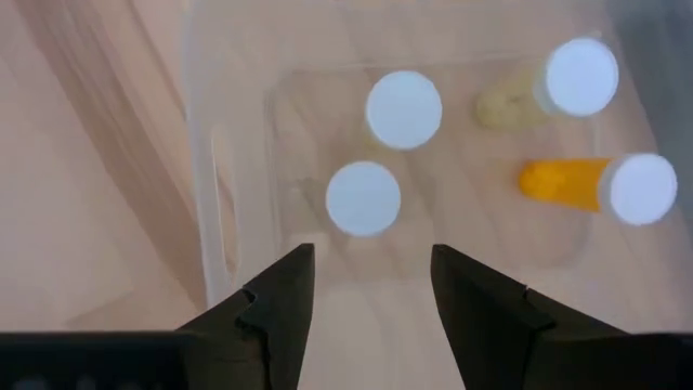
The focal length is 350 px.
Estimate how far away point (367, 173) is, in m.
0.124
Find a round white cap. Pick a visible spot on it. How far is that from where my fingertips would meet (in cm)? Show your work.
Where the fingertips would meet: pixel (379, 256), depth: about 10.9 cm
Round white cap: pixel (639, 185), depth: about 11.7 cm
Forward = object depth - fingertip depth = 11.7 - 10.9 = 0.8 cm
Right of the fingertips: about 8.8 cm
Down from the fingertips: about -2.2 cm
Straight-line distance = sqrt(forward^2 + right^2 + down^2) = sqrt(0.8^2 + 8.8^2 + (-2.2)^2) = 9.1 cm
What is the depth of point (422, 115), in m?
0.124
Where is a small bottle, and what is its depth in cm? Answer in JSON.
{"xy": [566, 87], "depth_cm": 11.7}
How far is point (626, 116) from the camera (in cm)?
19.1
